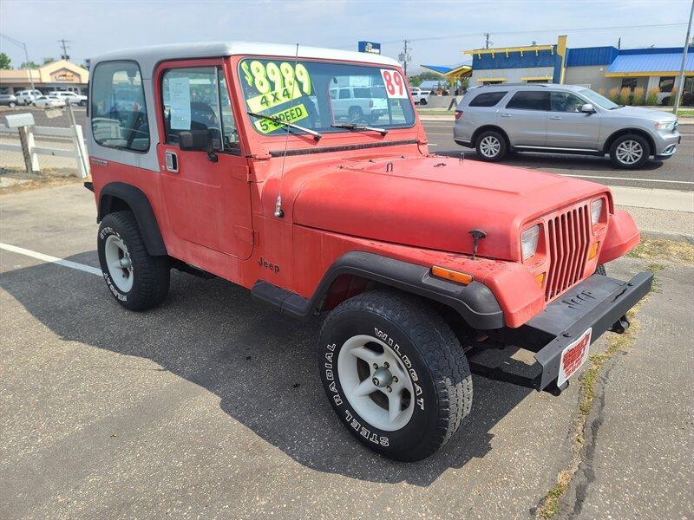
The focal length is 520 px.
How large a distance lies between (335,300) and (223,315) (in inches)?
65.5

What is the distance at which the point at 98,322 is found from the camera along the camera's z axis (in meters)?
4.27

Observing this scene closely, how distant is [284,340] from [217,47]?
80.7 inches

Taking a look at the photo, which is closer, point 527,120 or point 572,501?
point 572,501

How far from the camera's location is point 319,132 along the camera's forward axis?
3369 millimetres

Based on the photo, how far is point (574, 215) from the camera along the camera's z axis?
275 cm

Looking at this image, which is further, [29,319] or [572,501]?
[29,319]

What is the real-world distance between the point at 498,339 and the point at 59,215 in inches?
299

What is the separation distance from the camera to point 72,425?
299cm

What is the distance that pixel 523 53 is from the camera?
42.4 meters

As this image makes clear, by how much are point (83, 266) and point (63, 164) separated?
8614mm

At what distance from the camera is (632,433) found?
282 cm

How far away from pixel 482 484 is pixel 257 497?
1071mm

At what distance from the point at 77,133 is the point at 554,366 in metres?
10.8

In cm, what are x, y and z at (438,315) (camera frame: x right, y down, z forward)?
(43, 26, 246)

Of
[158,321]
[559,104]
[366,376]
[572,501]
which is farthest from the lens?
[559,104]

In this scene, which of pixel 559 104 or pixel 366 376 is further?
pixel 559 104

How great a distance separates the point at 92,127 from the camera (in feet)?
14.6

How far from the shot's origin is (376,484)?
8.23 feet

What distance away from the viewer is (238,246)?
3311 mm

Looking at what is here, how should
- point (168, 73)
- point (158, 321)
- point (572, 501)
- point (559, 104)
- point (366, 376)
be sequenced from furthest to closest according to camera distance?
1. point (559, 104)
2. point (158, 321)
3. point (168, 73)
4. point (366, 376)
5. point (572, 501)

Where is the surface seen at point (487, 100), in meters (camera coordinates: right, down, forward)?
(3.38, -3.86, 12.57)

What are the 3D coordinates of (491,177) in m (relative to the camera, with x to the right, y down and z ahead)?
(0.82, -0.47, 2.96)
